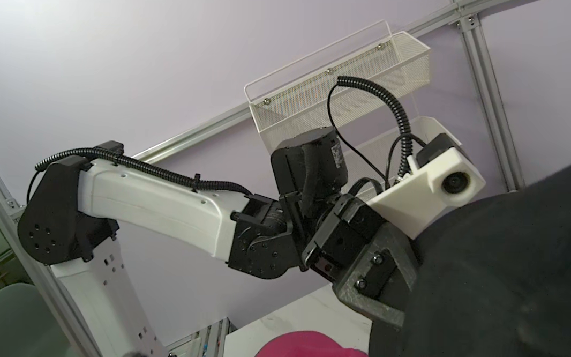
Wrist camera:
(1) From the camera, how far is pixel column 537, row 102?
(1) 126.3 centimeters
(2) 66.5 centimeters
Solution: (2)
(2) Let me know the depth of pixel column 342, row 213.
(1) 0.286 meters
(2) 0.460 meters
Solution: (1)
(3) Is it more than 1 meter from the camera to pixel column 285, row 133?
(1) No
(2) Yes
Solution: (1)
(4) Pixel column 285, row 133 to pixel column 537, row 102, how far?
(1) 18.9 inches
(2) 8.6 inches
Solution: (1)
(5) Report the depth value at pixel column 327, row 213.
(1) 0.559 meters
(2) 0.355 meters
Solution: (2)
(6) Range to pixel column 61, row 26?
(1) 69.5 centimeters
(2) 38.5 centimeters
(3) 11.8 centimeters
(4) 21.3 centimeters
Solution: (1)
